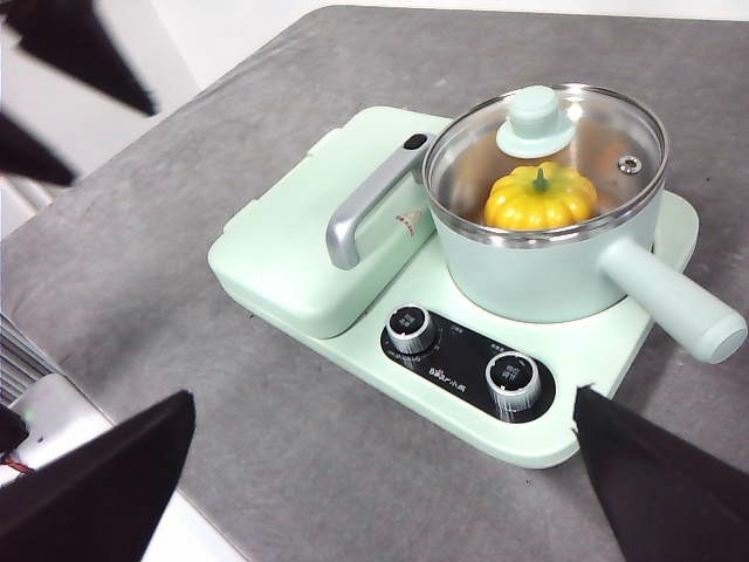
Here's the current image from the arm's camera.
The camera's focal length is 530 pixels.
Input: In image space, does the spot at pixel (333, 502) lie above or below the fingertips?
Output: below
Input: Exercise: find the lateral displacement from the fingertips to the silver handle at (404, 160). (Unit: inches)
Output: right: 0.6
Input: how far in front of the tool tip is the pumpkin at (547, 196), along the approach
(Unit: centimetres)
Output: 26.0
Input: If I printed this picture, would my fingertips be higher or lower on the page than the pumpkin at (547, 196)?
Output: lower
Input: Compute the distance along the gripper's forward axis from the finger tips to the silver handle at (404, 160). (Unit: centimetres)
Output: 32.7
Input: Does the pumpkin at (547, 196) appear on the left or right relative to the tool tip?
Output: right
